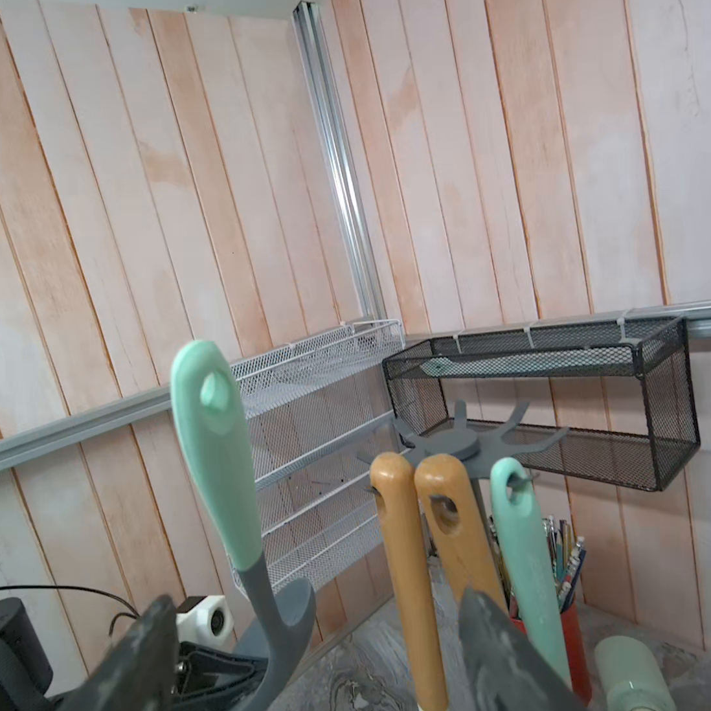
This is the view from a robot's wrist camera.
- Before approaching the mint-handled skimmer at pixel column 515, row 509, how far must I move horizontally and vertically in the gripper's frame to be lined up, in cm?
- The gripper should go 8.0 centimetres to the right and 4.4 centimetres down.
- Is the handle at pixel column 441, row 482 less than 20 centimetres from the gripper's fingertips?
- yes
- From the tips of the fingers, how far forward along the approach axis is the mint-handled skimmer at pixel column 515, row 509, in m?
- About 0.078 metres.
